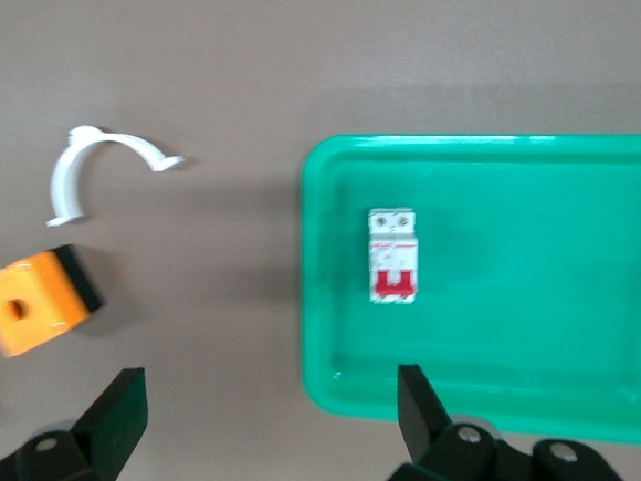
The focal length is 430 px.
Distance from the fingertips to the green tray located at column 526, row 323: 31.5 cm.
